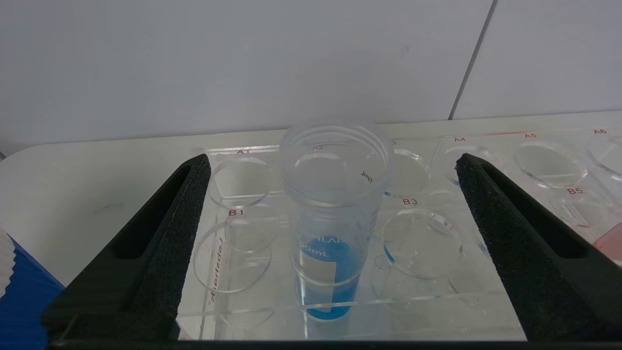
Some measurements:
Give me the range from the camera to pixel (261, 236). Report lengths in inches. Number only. 8.1
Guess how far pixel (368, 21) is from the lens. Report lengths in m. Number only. 0.214
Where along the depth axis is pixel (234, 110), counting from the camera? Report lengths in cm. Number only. 26.3
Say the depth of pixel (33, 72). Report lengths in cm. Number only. 22.6
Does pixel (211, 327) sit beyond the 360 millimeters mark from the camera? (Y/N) N.
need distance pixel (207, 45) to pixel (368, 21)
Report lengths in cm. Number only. 11.3
